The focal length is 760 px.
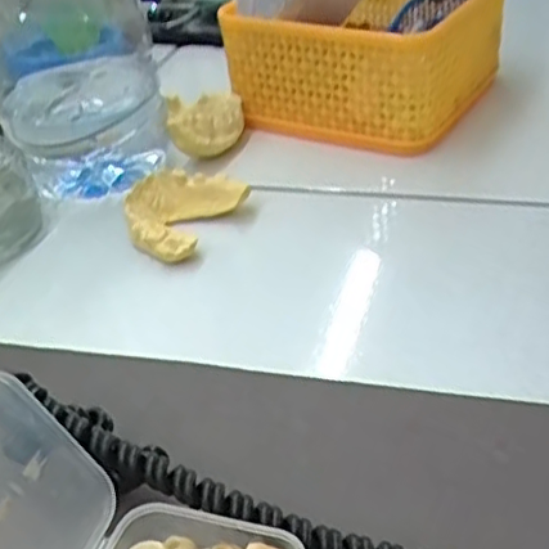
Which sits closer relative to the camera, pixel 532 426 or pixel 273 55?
pixel 532 426

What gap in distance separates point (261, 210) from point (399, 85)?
0.094 meters

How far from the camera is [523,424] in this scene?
0.247 metres

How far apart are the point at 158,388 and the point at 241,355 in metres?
0.121

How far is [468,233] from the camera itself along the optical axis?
34.6 centimetres

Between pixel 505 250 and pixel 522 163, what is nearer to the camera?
pixel 505 250

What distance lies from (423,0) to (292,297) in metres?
0.220

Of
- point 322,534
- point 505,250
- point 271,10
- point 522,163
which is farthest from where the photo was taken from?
point 522,163

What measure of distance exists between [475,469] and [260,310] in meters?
0.175

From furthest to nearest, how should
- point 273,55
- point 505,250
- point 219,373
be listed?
point 273,55
point 505,250
point 219,373

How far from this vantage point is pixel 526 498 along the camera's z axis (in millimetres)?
221

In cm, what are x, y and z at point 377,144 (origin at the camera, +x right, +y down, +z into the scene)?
(5.6, -7.0, 41.6)

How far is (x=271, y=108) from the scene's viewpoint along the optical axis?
1.442 ft

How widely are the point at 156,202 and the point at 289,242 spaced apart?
0.068m

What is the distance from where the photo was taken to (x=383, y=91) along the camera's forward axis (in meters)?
0.396

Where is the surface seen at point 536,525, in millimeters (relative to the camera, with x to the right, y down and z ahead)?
(76, 73, 212)

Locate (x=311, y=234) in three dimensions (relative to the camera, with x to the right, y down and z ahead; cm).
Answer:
(1.8, -1.9, 36.9)

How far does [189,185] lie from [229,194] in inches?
0.85

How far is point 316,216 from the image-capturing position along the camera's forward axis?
1.216 feet

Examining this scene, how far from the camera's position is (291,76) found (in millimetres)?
421

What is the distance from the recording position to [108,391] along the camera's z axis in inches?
11.06

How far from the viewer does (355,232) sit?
35.9 centimetres

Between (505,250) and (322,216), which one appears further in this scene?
(322,216)
